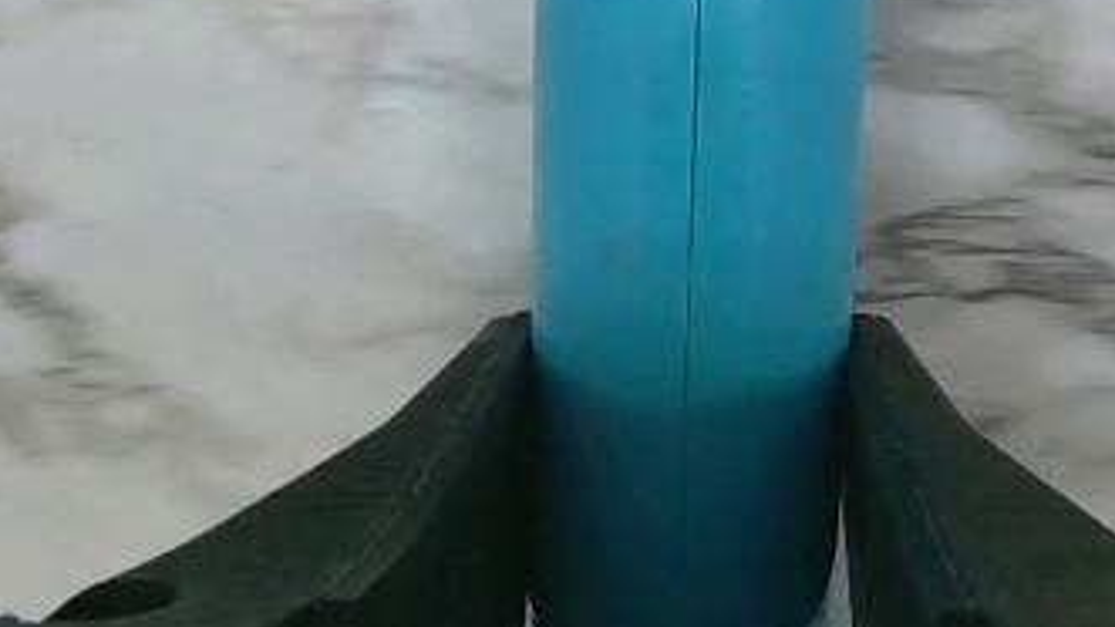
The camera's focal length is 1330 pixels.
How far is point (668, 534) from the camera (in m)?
0.125
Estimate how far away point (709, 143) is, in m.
0.119
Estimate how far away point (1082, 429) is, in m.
0.156
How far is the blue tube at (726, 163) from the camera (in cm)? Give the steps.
True span ≈ 3.0 cm
Endpoints: (538, 161), (858, 166)
Apparent span = sqrt((858 - 538)^2 + (166 - 161)^2) = 320 px
Depth = focal length * true span / apparent span = 1330 * 3.0 / 320 = 12.5 cm
